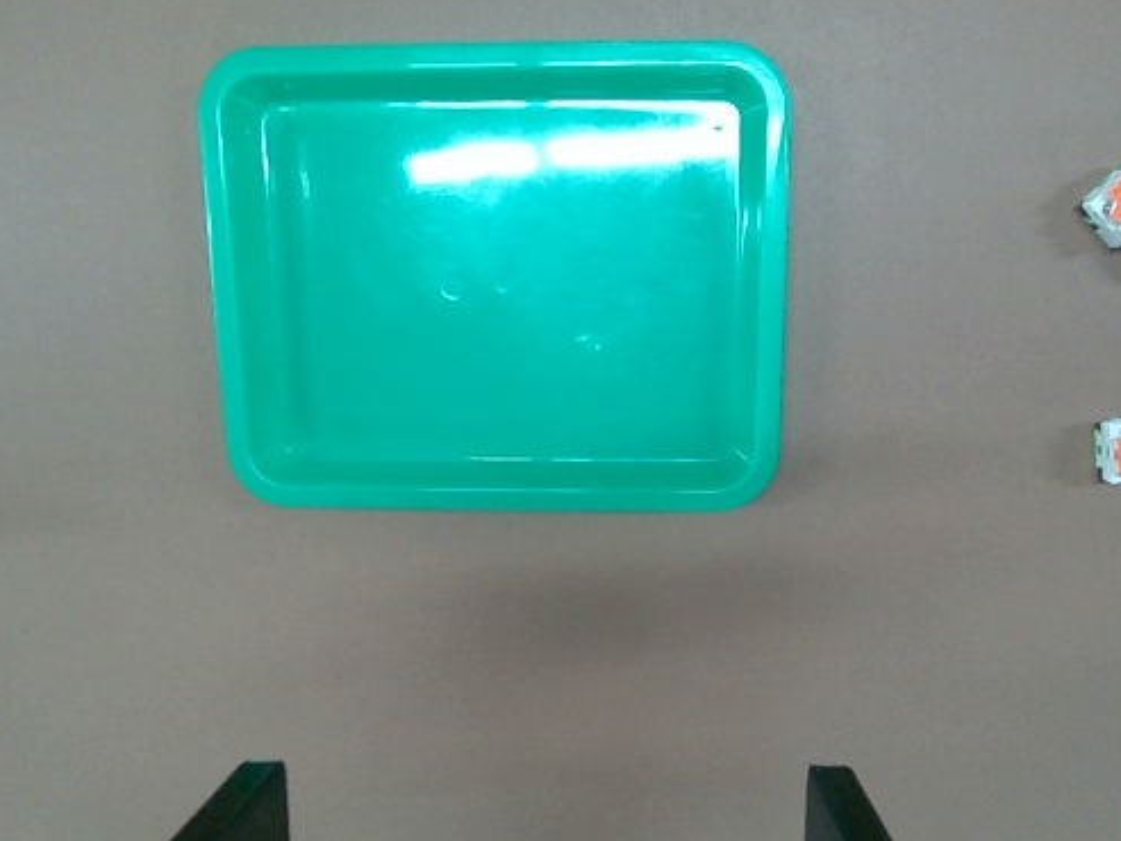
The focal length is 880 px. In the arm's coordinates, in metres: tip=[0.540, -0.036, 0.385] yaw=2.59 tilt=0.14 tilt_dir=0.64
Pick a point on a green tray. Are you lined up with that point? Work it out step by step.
Green tray: pixel (496, 276)
Where the gripper would land: (621, 414)
Error right in the picture ≈ -0.074 m
Error up in the picture ≈ 0.086 m
Picture right, in the arm's axes = (cos(yaw), sin(yaw)) = (cos(2.59), sin(2.59)) = (-0.852, 0.524)
Picture up, in the arm's axes = (-sin(yaw), cos(yaw)) = (-0.524, -0.852)
Move = error right × picture right + error up × picture up = -0.074 × (-0.852, 0.524) + 0.086 × (-0.524, -0.852) = (0.018, -0.112) m
Target = tip + move = (0.540, -0.036) + (0.018, -0.112) = (0.558, -0.148) m
Length of the move = √(0.018² + (-0.112)²) = 0.113 m
Lined up (within 0.02 m)? 0.113 ≥ 0.02, so no
